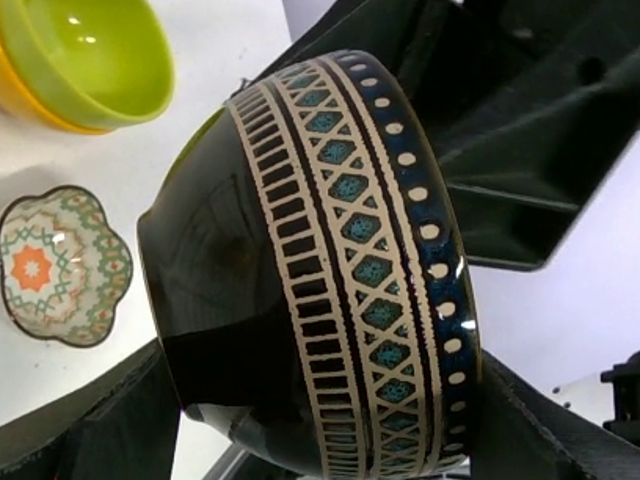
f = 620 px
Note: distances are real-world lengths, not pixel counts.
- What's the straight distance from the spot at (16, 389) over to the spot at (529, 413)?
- As the crow flies, the spot at (16, 389) to the spot at (529, 413) is 36.0 cm.
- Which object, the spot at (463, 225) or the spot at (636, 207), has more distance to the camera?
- When the spot at (463, 225) and the spot at (636, 207) are compared by camera distance, the farther is the spot at (636, 207).
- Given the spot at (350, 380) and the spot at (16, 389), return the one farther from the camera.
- Ranking the spot at (350, 380) and the spot at (16, 389) by depth, the farther comes out as the spot at (16, 389).
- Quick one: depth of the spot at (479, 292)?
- Looking through the camera, the spot at (479, 292) is about 81.5 cm away.
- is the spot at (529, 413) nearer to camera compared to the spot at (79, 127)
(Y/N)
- Y
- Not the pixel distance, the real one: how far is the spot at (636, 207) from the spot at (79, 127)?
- Straight-line distance, the spot at (636, 207) to the spot at (79, 127): 60.8 cm.
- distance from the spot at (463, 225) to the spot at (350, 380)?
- The estimated distance from the spot at (350, 380) to the spot at (463, 225) is 8.0 cm.
